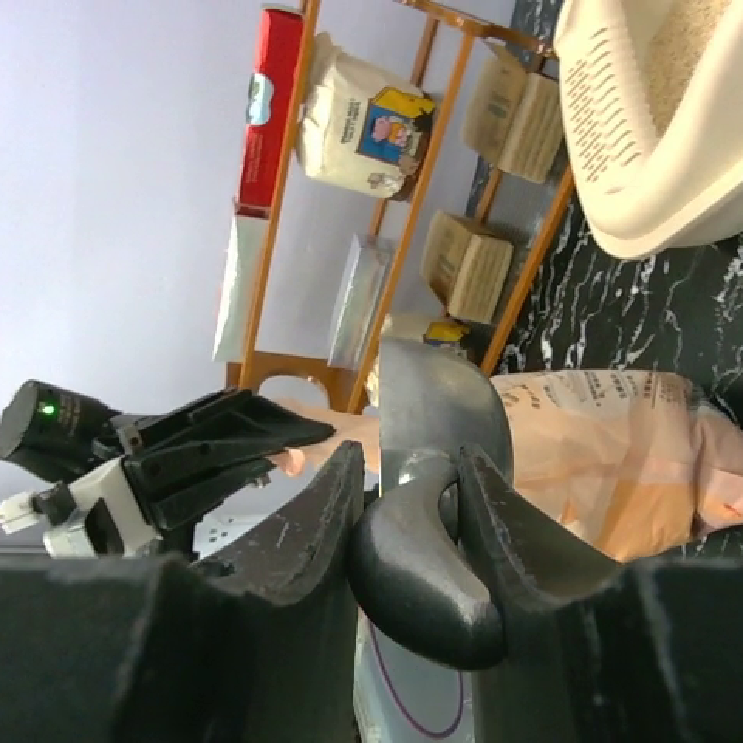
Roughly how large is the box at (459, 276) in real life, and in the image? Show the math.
Actual size ≈ 10.9 cm
Endpoints: (448, 312), (477, 223)
Apparent size = sqrt((477 - 448)^2 + (312 - 223)^2) = 94 px
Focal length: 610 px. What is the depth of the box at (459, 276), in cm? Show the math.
Depth = focal length * actual size / apparent size = 610 * 10.9 / 94 = 70.7 cm
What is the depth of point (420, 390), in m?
0.172
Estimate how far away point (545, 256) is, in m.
0.678
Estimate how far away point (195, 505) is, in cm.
39.2
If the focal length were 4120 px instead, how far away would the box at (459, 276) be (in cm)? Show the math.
Depth = focal length * actual size / apparent size = 4120 * 10.9 / 94 = 477.7 cm
